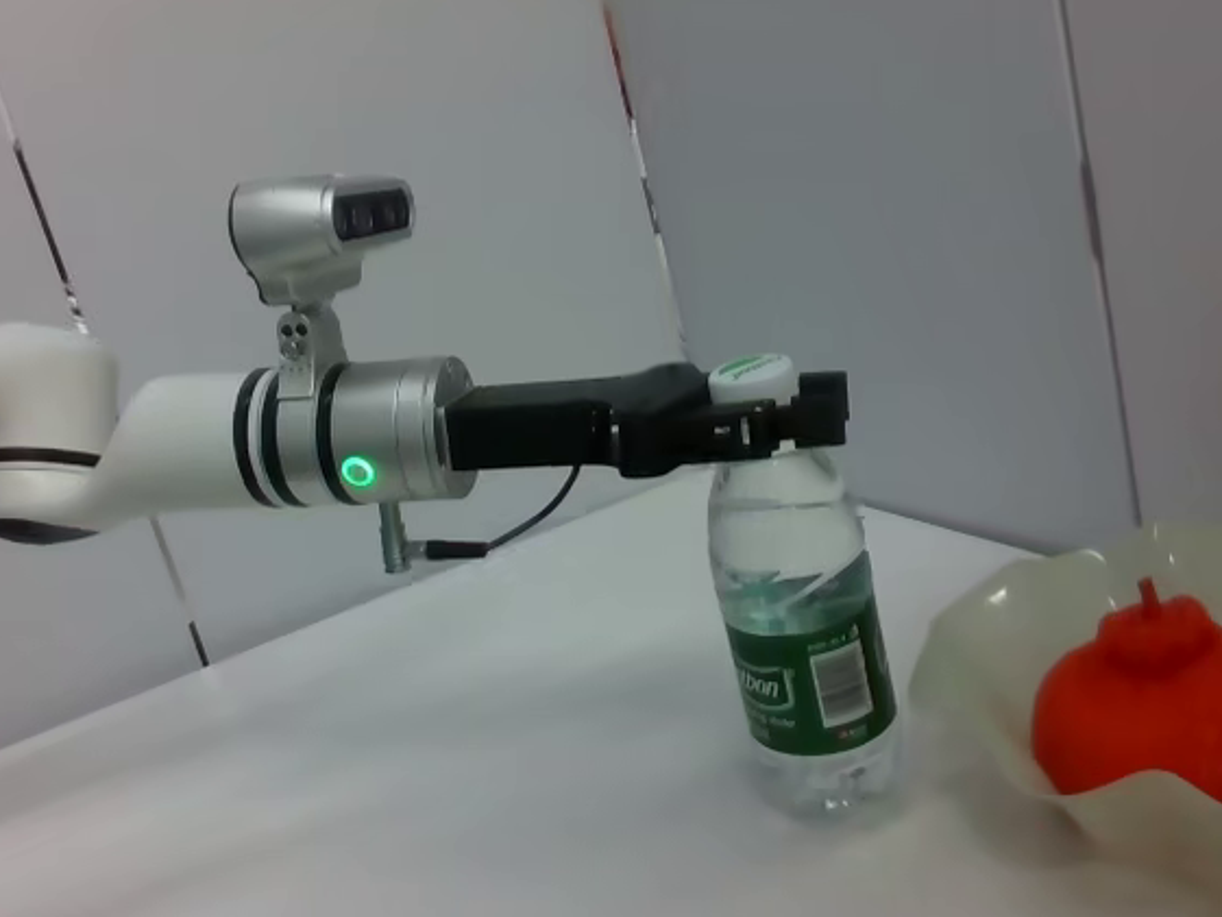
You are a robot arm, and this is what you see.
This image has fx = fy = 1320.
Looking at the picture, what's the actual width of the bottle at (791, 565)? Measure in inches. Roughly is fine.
Around 2 in.
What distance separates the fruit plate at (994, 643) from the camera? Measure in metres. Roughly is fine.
Around 0.55 m.
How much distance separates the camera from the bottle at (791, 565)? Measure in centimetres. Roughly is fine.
Around 51 cm.
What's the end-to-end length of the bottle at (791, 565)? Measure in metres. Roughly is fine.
Around 0.15 m.
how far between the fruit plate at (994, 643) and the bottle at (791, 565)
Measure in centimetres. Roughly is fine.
Around 11 cm.
